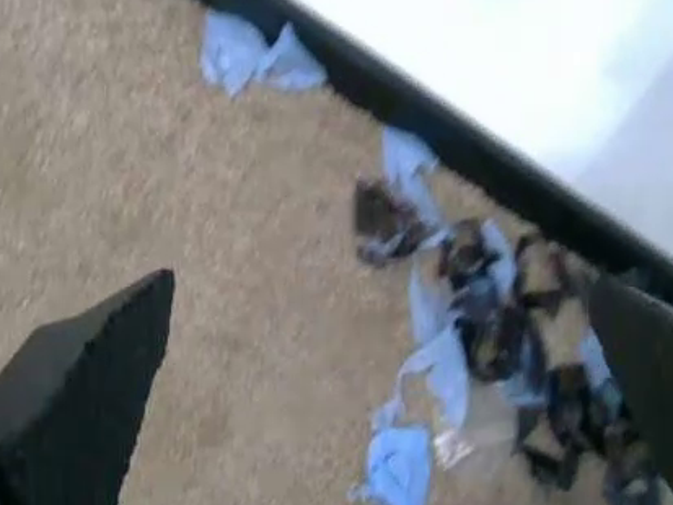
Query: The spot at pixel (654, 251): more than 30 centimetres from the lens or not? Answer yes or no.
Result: yes
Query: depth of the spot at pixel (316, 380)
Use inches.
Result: ~16.1 inches
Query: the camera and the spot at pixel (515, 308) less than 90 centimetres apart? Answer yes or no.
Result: yes
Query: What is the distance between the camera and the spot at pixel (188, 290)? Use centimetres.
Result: ~39.9 centimetres
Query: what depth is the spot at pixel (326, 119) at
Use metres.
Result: ~0.473 metres
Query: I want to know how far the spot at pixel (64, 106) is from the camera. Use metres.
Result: ~0.410 metres
